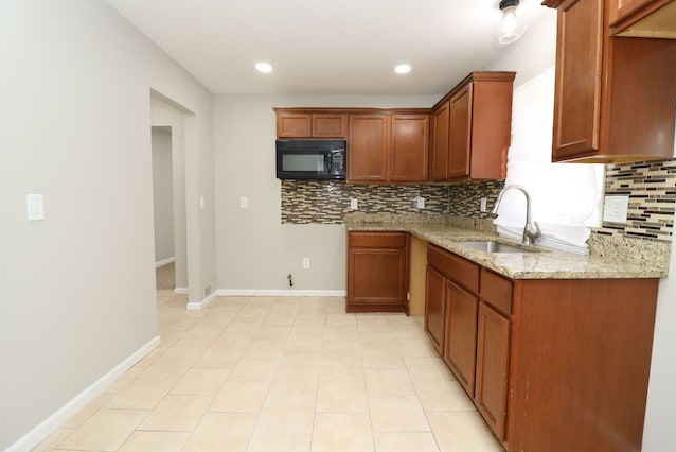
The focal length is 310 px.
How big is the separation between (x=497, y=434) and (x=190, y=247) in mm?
3015

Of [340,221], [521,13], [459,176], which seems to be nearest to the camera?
[521,13]

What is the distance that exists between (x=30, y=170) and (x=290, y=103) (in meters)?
2.56

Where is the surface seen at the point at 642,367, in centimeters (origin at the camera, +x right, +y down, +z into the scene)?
(127, 59, 131)

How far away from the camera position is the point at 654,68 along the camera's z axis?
3.97 feet

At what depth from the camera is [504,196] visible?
241cm

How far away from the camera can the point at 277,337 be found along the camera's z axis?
103 inches

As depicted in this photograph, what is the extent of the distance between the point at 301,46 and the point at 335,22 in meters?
0.43

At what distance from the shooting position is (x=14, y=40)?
4.49 ft

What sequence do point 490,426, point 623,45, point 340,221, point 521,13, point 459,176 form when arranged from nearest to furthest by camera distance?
1. point 623,45
2. point 490,426
3. point 521,13
4. point 459,176
5. point 340,221

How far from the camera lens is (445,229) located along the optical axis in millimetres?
2979

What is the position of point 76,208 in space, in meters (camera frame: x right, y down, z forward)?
(-1.42, -0.09, 1.70)

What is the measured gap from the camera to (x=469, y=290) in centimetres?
168

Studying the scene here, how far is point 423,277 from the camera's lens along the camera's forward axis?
3.08 meters

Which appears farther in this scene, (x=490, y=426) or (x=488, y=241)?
(x=488, y=241)

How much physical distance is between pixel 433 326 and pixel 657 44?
1852 mm

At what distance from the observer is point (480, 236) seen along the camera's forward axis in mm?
2381

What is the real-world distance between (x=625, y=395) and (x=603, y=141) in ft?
3.44

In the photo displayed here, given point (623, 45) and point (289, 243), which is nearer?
point (623, 45)

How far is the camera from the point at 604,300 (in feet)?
4.17

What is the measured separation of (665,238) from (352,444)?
1615 mm

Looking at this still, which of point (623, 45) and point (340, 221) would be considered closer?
point (623, 45)

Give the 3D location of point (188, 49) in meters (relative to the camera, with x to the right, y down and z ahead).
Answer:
(-1.20, -1.41, 2.50)
